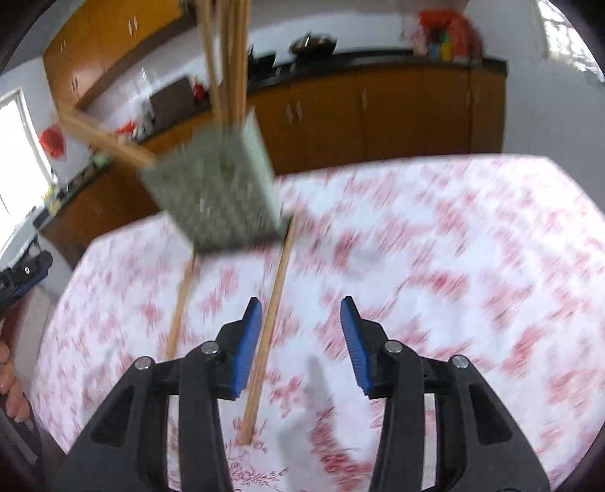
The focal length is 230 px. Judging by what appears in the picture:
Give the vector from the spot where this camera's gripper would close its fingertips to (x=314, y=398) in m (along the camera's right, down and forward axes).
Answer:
(0.008, 0.076, 0.018)

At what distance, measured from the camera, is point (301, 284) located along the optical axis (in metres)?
0.227

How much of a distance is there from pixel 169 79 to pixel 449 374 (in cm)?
225.2

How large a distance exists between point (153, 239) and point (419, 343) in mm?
430

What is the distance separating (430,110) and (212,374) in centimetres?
159.0

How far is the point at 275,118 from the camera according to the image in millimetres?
1190

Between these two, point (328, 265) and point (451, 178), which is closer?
point (328, 265)

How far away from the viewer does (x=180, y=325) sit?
0.220m

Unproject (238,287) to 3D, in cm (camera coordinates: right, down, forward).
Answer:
(-6.9, 4.4, 24.2)

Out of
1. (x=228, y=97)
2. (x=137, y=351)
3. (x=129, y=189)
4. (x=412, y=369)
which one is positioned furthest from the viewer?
(x=129, y=189)

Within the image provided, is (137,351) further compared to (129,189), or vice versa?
(129,189)

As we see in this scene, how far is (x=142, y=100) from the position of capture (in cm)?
139.1

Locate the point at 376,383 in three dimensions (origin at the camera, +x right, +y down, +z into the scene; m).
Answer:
(0.025, 0.046, 0.065)

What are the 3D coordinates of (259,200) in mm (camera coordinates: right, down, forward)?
(-43, -48, 231)

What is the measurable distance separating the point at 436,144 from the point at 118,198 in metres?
2.423

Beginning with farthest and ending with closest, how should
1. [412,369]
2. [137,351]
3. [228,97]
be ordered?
1. [137,351]
2. [228,97]
3. [412,369]

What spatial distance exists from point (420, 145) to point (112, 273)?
164.3cm

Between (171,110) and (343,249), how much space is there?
2.032 meters

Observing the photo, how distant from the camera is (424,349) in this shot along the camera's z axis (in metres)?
0.151

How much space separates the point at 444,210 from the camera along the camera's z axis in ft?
0.823

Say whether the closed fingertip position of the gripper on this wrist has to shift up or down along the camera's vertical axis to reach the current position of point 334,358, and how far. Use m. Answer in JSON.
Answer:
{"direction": "down", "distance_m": 0.051}

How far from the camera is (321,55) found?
1090mm

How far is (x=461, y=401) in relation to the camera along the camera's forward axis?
48 millimetres

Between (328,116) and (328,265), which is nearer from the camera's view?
(328,265)

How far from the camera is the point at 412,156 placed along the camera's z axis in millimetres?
1342

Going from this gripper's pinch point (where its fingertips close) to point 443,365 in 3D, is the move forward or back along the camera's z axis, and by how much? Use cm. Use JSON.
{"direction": "back", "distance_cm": 5.9}

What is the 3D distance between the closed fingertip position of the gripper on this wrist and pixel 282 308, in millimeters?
87
